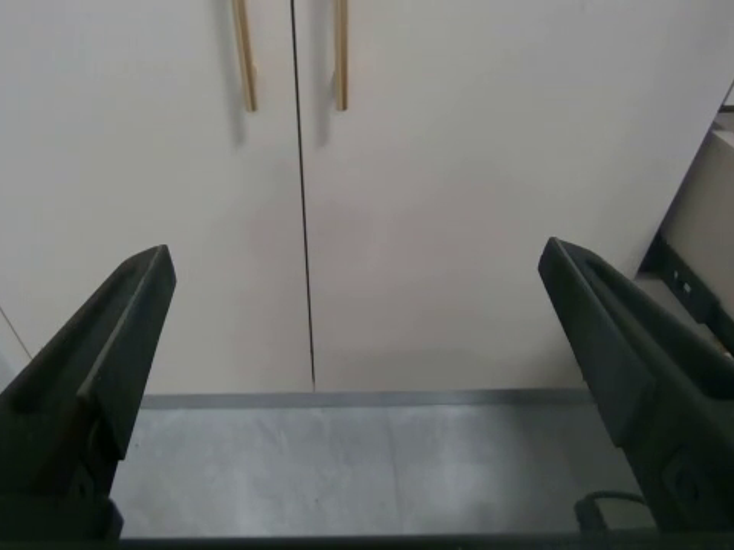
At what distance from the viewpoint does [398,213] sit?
0.57 metres

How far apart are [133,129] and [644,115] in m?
0.51

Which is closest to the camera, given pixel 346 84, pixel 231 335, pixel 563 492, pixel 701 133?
pixel 346 84

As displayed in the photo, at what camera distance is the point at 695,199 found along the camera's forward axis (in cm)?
57.9

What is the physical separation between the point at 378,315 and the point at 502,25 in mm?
376

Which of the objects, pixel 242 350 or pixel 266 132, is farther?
pixel 242 350

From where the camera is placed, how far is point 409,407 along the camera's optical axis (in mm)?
914

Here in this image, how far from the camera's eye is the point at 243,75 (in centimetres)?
42.6

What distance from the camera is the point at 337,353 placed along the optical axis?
0.73 m

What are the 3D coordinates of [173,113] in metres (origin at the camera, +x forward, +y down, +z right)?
(0.461, -0.155, -0.186)

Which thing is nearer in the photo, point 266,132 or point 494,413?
point 266,132

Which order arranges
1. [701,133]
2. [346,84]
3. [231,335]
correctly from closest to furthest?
[346,84] → [701,133] → [231,335]

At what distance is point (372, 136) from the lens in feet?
1.64

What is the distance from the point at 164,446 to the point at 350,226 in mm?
545

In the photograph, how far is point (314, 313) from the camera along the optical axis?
2.186 feet

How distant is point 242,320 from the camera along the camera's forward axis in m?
0.66

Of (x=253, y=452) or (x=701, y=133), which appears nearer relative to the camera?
(x=701, y=133)

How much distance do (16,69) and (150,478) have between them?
63.5 centimetres

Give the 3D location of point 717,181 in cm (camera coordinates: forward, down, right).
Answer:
(54.7, -9.8, 36.5)

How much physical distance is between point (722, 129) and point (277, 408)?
75.2cm

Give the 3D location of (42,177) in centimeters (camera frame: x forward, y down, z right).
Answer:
(49.0, -10.2, -34.2)

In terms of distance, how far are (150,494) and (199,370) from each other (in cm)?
23.3

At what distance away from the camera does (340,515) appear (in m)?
0.76
